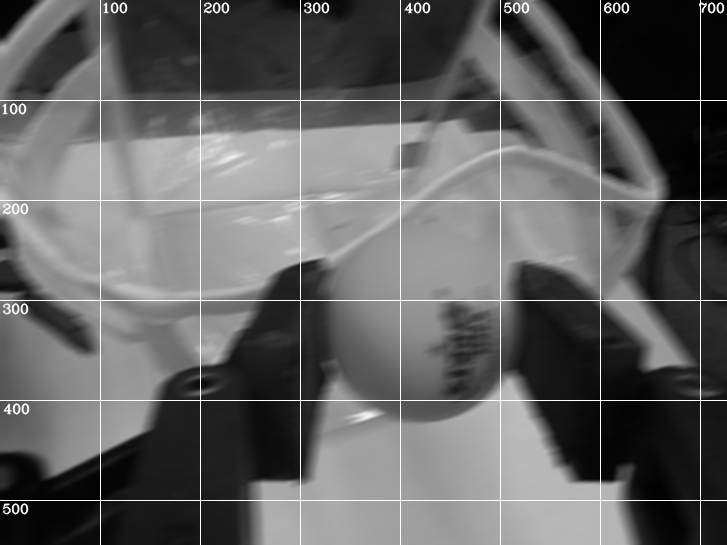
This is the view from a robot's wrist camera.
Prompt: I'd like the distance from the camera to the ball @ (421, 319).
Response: 8.2 centimeters

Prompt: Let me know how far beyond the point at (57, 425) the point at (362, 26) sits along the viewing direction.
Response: 4.6 centimeters

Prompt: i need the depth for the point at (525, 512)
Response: 31.9 centimeters

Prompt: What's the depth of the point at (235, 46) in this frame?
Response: 32.0 centimeters

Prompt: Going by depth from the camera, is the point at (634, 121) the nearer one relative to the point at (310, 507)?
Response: nope

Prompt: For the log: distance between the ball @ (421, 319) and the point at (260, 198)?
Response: 35.7 centimeters

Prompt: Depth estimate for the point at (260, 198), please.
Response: 41.9 centimeters

